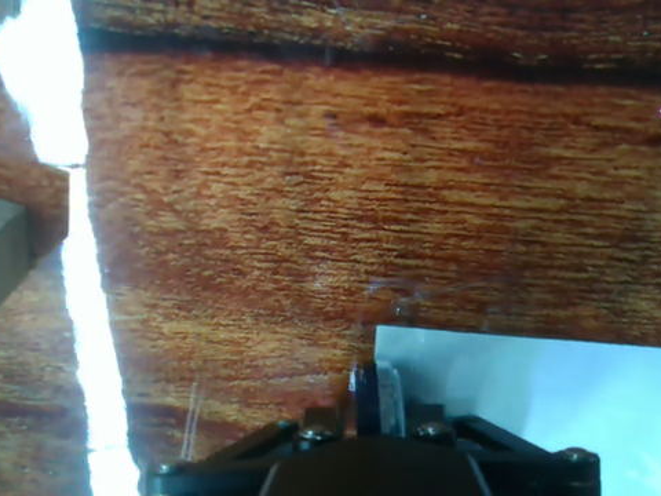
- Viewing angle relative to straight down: 32°
